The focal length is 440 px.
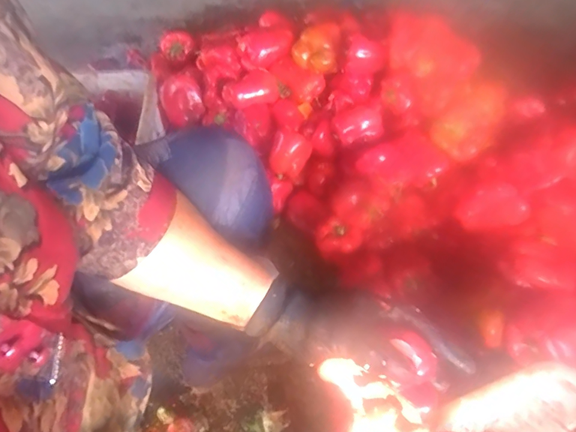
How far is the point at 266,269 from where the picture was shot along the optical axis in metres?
0.373

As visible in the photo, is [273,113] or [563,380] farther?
[273,113]

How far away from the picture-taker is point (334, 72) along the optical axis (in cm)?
93.7

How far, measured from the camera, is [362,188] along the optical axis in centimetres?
82.2

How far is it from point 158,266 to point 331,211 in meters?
0.531

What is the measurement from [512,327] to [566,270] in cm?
13.2

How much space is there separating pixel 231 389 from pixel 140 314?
368 millimetres

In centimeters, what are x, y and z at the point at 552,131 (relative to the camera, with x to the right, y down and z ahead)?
(47.7, -15.2, 79.3)

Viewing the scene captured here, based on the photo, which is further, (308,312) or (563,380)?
(563,380)

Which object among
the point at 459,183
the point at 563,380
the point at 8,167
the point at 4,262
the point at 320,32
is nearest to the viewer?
the point at 4,262

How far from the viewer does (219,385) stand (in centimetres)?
71.5

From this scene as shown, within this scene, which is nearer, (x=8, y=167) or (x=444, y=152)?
(x=8, y=167)

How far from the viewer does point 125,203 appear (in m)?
0.327

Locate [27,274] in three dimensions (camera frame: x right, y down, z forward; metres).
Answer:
(-0.127, 0.029, 0.215)

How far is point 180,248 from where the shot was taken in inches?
13.89

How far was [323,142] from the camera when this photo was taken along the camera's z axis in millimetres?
918

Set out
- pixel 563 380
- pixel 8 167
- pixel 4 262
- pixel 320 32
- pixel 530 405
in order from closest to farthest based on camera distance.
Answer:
pixel 4 262, pixel 8 167, pixel 563 380, pixel 530 405, pixel 320 32

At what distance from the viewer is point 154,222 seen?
34.2 centimetres

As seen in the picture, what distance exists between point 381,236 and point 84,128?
0.647m

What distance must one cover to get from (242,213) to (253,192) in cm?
2.4

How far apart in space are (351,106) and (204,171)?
0.577m

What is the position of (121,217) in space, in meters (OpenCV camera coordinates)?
(-0.124, 0.001, 0.327)

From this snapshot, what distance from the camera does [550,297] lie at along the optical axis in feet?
2.119
